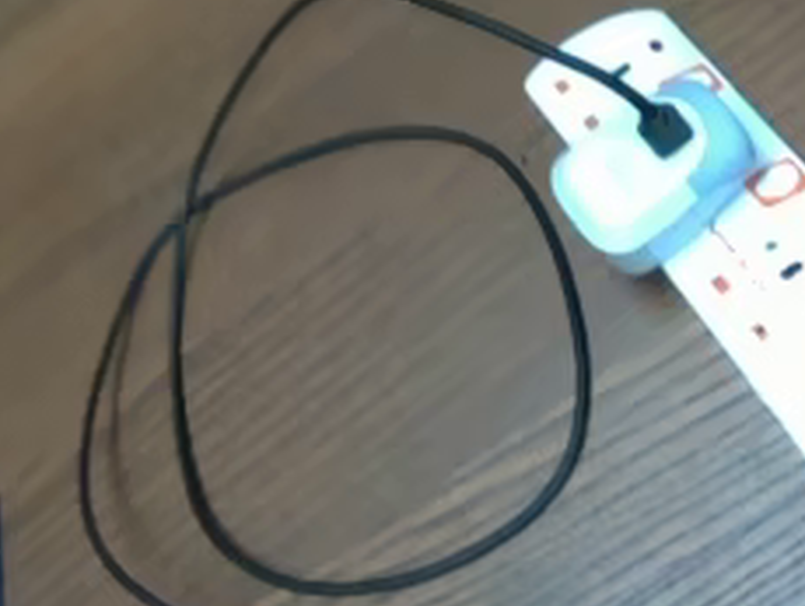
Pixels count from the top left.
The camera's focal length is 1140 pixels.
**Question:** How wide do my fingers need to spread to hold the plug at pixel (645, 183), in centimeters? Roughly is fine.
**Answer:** 5 cm.

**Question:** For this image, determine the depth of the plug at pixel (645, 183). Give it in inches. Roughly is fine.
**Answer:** 16 in.

